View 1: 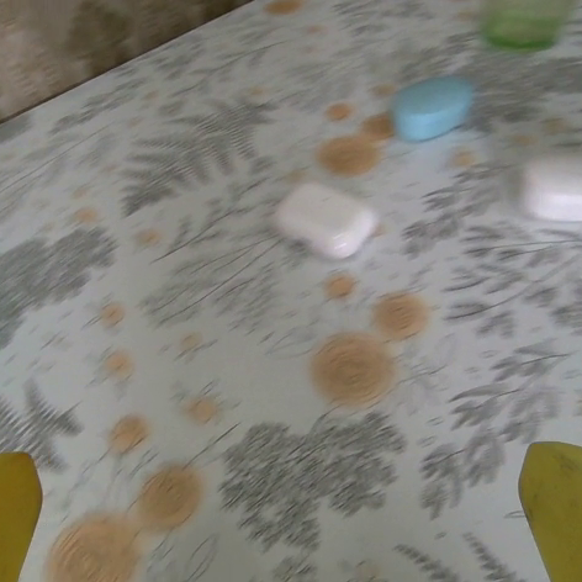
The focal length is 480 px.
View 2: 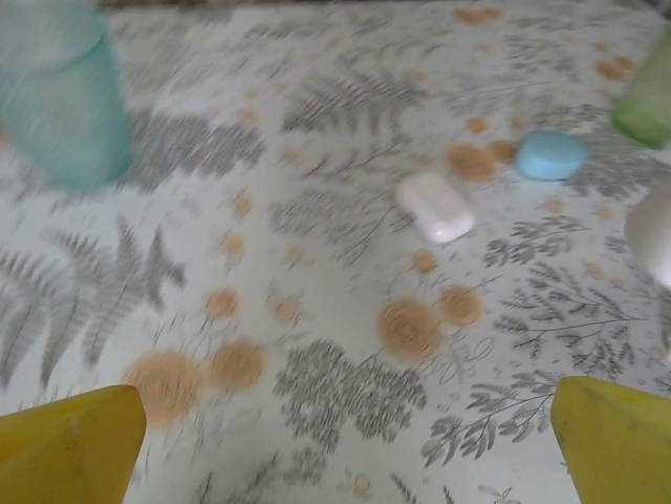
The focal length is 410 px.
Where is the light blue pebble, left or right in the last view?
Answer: Right
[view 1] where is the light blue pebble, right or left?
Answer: Right
